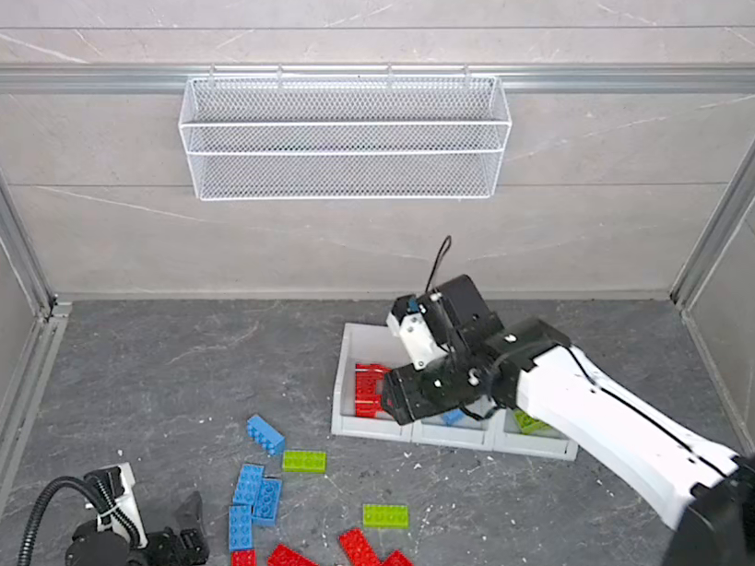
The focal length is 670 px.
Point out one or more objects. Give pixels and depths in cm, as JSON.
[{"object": "blue lego brick", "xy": [269, 438], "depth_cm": 101.1}, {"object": "red lego brick", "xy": [355, 544], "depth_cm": 91.1}, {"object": "black corrugated cable hose", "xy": [76, 480], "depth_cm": 62.6}, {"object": "blue lego brick", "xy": [241, 514], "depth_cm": 93.9}]
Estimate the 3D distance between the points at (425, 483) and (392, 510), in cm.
7.3
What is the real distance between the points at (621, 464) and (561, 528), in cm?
43.7
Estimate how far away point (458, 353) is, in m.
0.724
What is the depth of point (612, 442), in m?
0.553
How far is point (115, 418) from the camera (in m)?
1.068
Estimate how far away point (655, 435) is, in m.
0.533
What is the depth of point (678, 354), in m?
1.160
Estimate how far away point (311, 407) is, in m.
1.080
